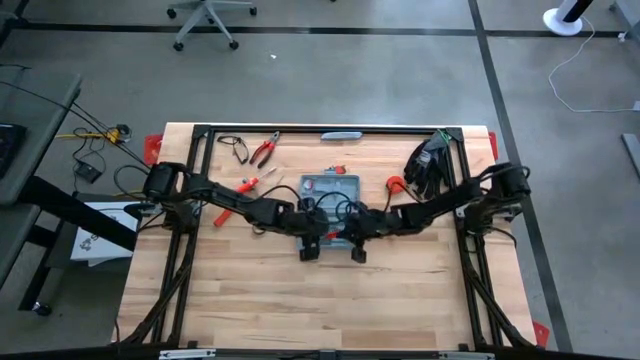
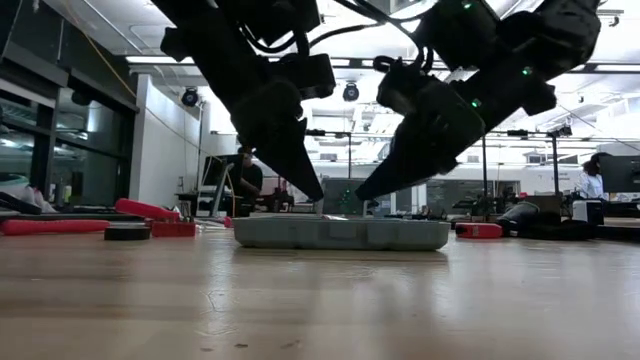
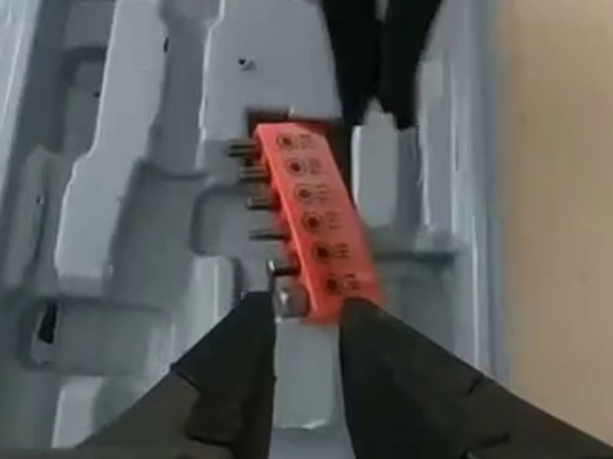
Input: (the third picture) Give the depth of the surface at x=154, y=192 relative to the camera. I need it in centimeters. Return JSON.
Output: {"result_cm": 14.2}
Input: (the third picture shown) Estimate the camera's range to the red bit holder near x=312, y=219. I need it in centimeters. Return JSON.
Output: {"result_cm": 13.2}
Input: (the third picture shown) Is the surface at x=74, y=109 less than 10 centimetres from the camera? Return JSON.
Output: {"result": false}
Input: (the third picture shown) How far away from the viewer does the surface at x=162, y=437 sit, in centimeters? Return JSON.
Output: {"result_cm": 5.9}
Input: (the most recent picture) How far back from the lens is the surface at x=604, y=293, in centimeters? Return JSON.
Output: {"result_cm": 15.3}
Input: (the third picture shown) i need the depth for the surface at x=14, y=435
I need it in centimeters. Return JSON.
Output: {"result_cm": 12.6}
